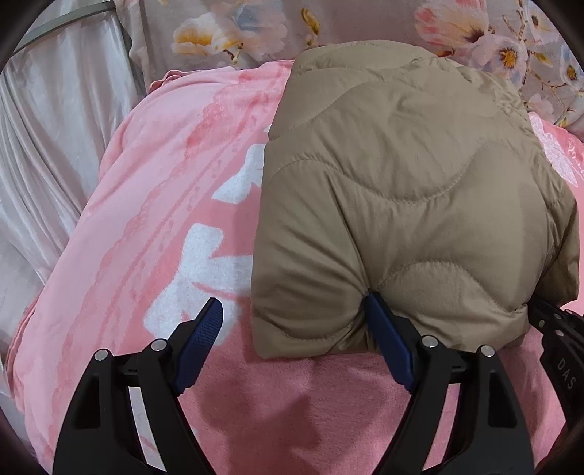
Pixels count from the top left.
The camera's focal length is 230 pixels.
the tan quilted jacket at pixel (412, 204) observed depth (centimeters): 8.3
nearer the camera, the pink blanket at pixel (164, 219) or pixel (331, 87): pixel (331, 87)
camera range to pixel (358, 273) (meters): 0.096
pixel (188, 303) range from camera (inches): 6.5
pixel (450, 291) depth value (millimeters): 74
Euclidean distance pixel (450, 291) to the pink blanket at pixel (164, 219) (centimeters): 27.9
